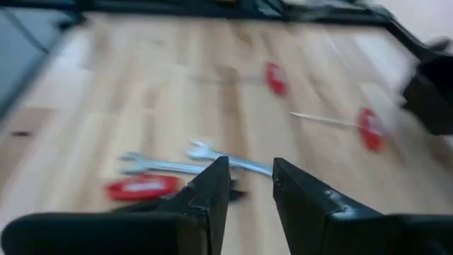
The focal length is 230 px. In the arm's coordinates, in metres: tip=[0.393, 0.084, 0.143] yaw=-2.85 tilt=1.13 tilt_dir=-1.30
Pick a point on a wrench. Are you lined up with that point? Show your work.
Wrench: pixel (202, 152)
Where the gripper would land if it went straight down: below the picture
Gap right in the picture: about -0.038 m
Gap up in the picture: about 0.114 m
Picture right, in the arm's axes = (cos(yaw), sin(yaw)) = (cos(-2.85), sin(-2.85)) = (-0.958, -0.287)
Picture up, in the arm's axes = (-sin(yaw), cos(yaw)) = (0.287, -0.958)
Move = gap right * picture right + gap up * picture up = -0.038 * (-0.958, -0.287) + 0.114 * (0.287, -0.958) = (0.069, -0.098) m
New position = tip + move = (0.393, 0.084) + (0.069, -0.098) = (0.462, -0.014) m
Distance to move = sqrt(0.069^2 + (-0.098)^2) = 0.120 m
Lined up (within 0.02 m)? 0.120 >= 0.02, so no
